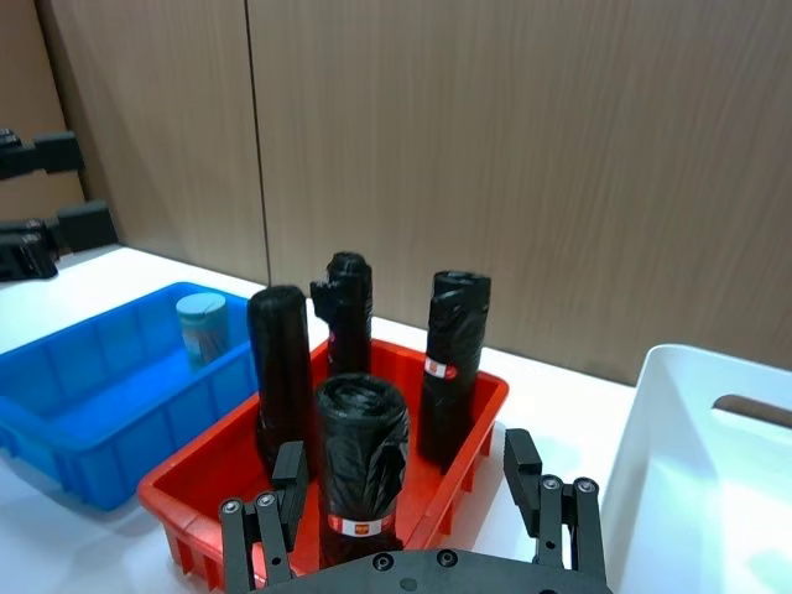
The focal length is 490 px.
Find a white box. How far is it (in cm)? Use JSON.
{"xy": [668, 422], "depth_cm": 41.4}
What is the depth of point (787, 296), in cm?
44.1
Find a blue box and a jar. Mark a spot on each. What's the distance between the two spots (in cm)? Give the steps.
Blue box: at (100, 385), depth ≈ 49.9 cm
Jar: at (201, 324), depth ≈ 48.7 cm
Gap in the image plane ≈ 12.6 cm
Depth gap = 49.9 - 48.7 = 1.2 cm
Straight-line distance = √(gap in the image plane² + depth gap²) = √(12.6² + 1.2²) = 12.7 cm
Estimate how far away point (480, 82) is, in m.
0.493
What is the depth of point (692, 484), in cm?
40.9
